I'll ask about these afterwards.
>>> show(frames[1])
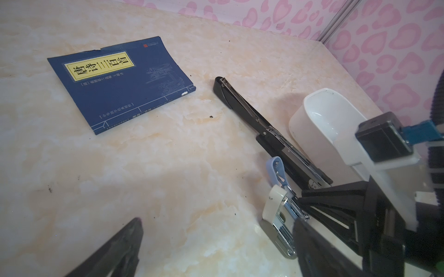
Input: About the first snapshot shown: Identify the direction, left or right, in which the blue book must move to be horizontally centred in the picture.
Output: right
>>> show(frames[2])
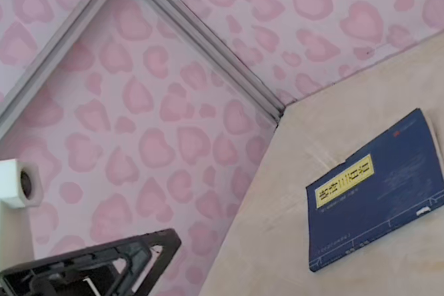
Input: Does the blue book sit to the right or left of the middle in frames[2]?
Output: right
